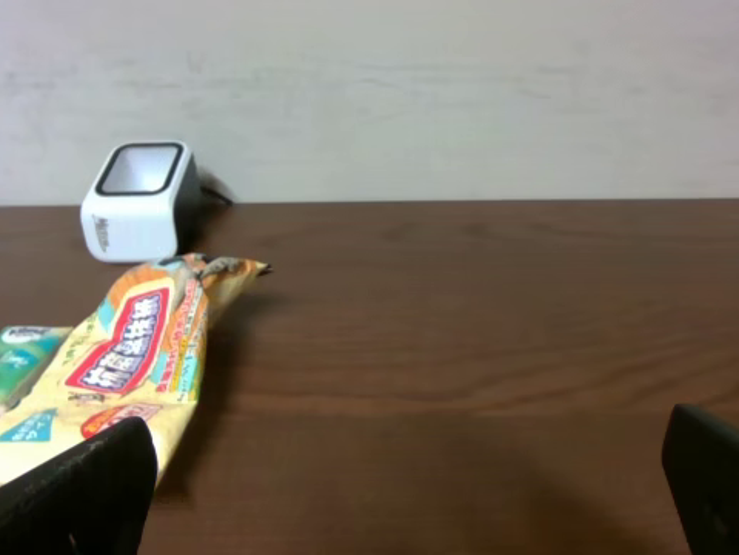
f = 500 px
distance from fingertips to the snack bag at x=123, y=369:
11 inches
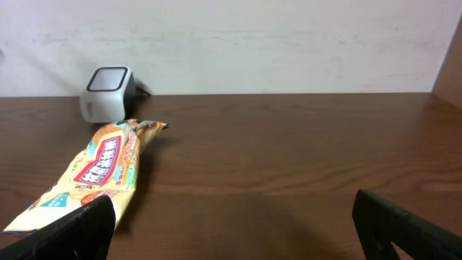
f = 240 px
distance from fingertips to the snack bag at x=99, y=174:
11 inches
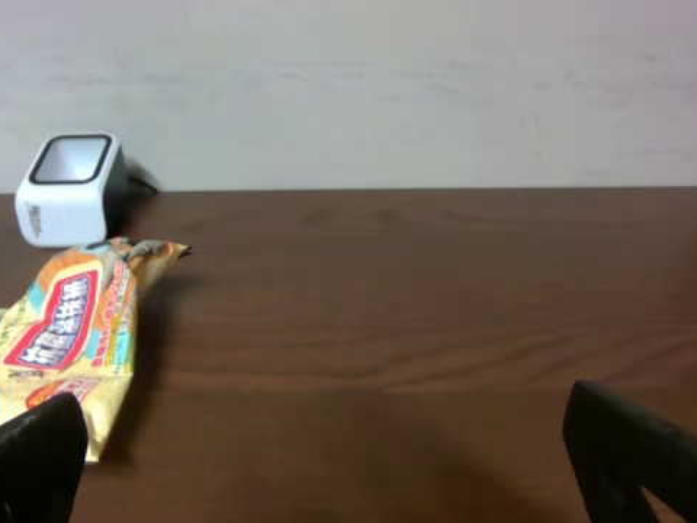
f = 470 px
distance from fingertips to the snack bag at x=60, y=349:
11 inches
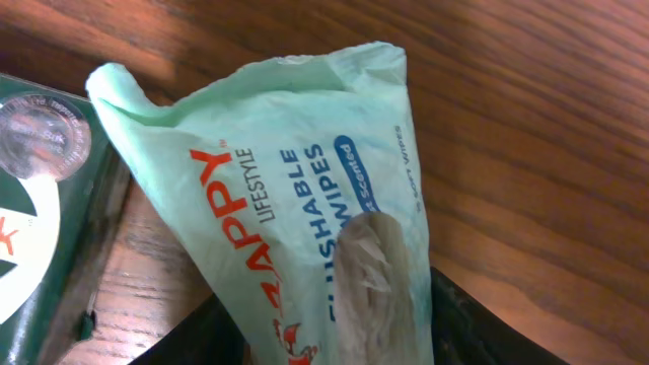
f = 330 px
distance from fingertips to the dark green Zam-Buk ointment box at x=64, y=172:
3 inches
